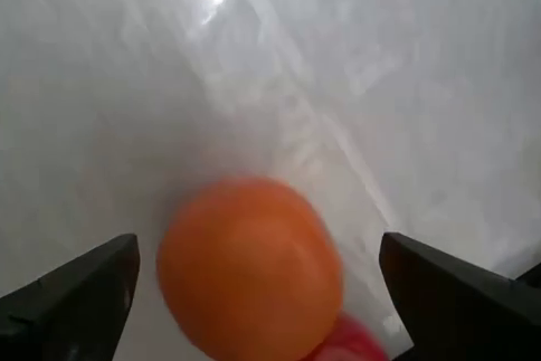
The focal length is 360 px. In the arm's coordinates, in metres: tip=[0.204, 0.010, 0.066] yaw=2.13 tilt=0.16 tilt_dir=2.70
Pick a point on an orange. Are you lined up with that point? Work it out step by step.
Orange: pixel (249, 273)
Spot straight below the gripper: (243, 218)
Error right in the picture ≈ 0.001 m
Error up in the picture ≈ -0.019 m
Picture right, in the arm's axes = (cos(yaw), sin(yaw)) = (cos(2.13), sin(2.13)) = (-0.531, 0.848)
Picture up, in the arm's axes = (-sin(yaw), cos(yaw)) = (-0.848, -0.531)
Move = error right * picture right + error up * picture up = 0.001 * (-0.531, 0.848) + (-0.019) * (-0.848, -0.531) = (0.016, 0.011) m
New position = tip + move = (0.204, 0.010) + (0.016, 0.011) = (0.220, 0.021) m
Length of the move = sqrt(0.016^2 + 0.011^2) = 0.019 m
Lined up (within 0.02 m)? 0.019 < 0.02, so yes
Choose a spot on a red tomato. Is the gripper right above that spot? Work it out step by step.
Red tomato: pixel (340, 360)
Spot straight below the gripper: (243, 218)
Error right in the picture ≈ 0.053 m
Error up in the picture ≈ -0.084 m
Picture right, in the arm's axes = (cos(yaw), sin(yaw)) = (cos(2.13), sin(2.13)) = (-0.531, 0.848)
Picture up, in the arm's axes = (-sin(yaw), cos(yaw)) = (-0.848, -0.531)
Move = error right * picture right + error up * picture up = 0.053 * (-0.531, 0.848) + (-0.084) * (-0.848, -0.531) = (0.043, 0.090) m
New position = tip + move = (0.204, 0.010) + (0.043, 0.090) = (0.247, 0.100) m
Length of the move = sqrt(0.043^2 + 0.090^2) = 0.100 m
Lined up (within 0.02 m)? 0.100 >= 0.02, so no
